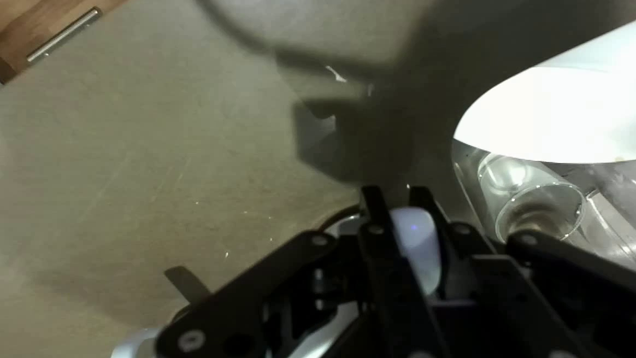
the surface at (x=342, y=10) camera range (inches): 5.7
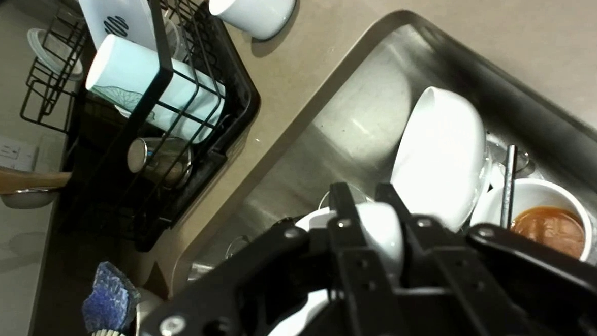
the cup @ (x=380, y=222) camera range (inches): 5.2
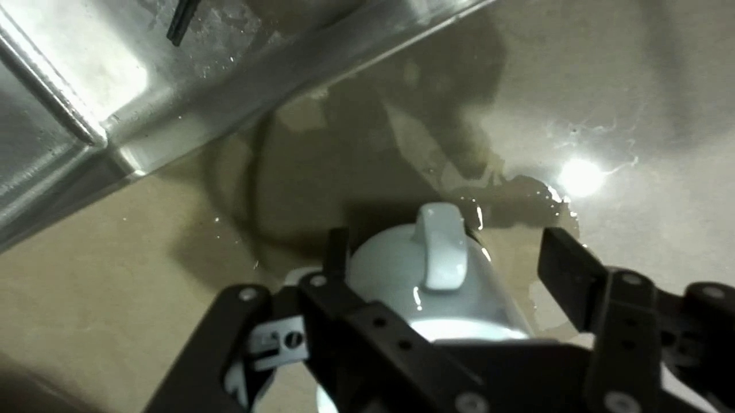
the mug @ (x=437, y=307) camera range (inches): 5.5
